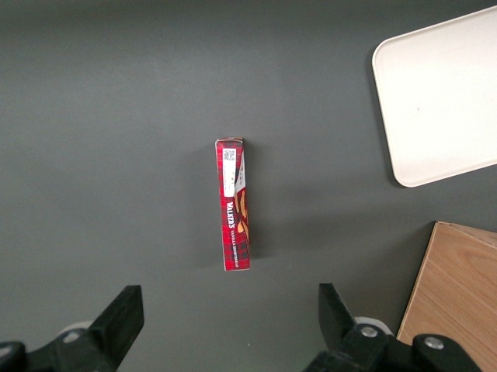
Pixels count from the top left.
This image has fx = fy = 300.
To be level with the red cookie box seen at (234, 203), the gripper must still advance two hundred ninety-nine millimetres.
